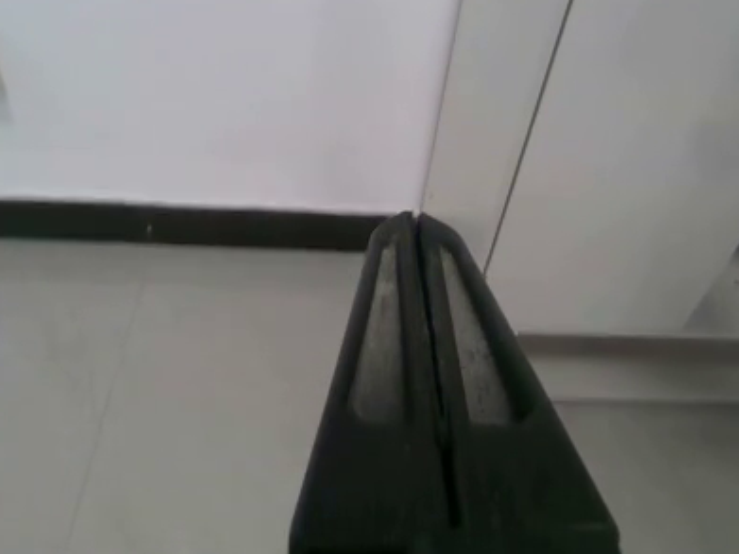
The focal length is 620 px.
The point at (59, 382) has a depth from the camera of 58.4 cm.
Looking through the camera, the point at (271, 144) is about 63.8 cm away.
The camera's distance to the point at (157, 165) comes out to 64.2 cm.
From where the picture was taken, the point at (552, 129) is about 40.5 cm away.
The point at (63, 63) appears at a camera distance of 56.7 cm.
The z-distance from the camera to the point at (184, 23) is 55.4 cm.
